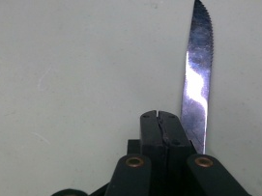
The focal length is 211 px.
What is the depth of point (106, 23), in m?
0.150
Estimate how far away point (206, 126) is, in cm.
11.2
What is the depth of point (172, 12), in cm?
14.3
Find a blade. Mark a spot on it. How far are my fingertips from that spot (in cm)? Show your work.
Where the fingertips would meet: pixel (156, 127), depth: about 11.2 cm
Blade: pixel (198, 73), depth: about 12.4 cm
Ahead = object depth - fingertip depth = 12.4 - 11.2 = 1.2 cm
Right of the fingertips: about 2.6 cm
Down from the fingertips: about -3.2 cm
Distance = sqrt(ahead^2 + right^2 + down^2) = sqrt(1.2^2 + 2.6^2 + (-3.2)^2) = 4.3 cm
